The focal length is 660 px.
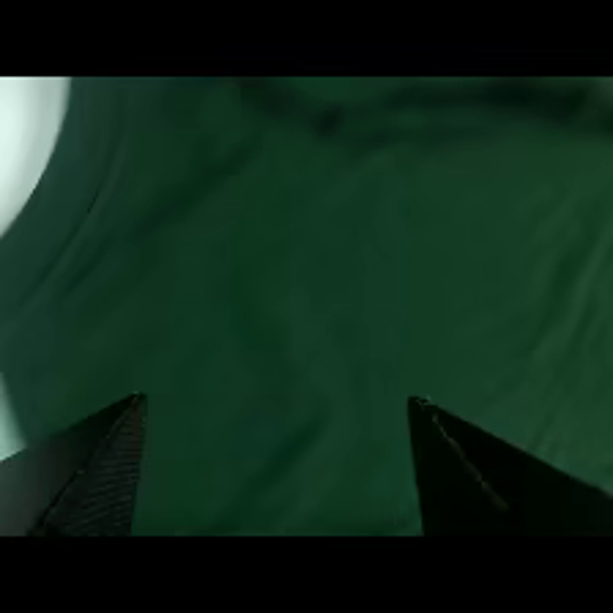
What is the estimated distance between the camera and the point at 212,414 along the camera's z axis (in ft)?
1.066

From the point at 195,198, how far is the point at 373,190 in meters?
0.090

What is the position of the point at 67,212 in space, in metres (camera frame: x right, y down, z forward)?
(-0.088, -0.043, 0.266)

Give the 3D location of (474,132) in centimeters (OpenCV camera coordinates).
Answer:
(9.6, -9.4, 33.5)

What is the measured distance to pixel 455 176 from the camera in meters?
0.339

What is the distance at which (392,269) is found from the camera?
13.47 inches

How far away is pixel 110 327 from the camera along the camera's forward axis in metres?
0.288

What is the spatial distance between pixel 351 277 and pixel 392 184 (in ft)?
0.165

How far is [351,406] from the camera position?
0.360 meters

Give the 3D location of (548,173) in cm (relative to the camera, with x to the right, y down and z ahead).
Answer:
(14.6, -8.0, 36.5)

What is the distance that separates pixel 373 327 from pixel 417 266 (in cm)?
3.9

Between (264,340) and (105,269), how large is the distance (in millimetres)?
86

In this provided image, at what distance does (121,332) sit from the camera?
291mm

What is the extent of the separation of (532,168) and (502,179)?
2.0 cm

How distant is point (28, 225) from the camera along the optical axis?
262 millimetres

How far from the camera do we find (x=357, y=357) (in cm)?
35.1

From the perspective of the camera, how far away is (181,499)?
0.333 m

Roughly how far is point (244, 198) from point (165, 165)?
0.039 m
